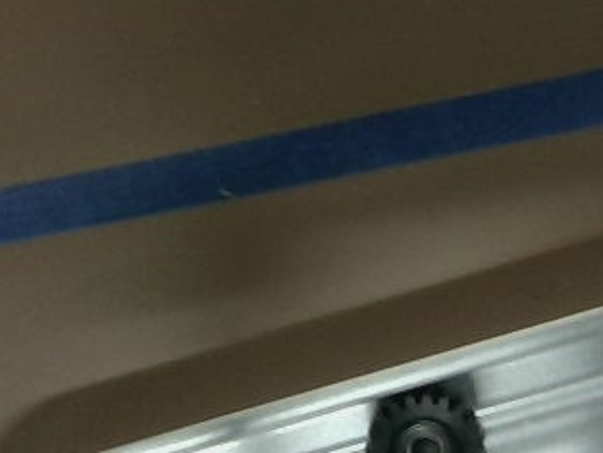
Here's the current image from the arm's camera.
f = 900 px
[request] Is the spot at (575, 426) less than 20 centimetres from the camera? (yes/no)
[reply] yes
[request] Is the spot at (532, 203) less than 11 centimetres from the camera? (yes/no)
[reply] no
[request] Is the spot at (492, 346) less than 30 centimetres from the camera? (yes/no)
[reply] yes
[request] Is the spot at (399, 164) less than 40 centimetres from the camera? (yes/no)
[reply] yes
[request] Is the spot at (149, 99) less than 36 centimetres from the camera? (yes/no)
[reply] yes
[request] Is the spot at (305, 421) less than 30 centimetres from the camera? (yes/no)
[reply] yes
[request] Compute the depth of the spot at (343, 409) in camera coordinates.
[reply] 16.8 centimetres
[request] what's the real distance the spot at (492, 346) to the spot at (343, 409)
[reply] 3.1 centimetres
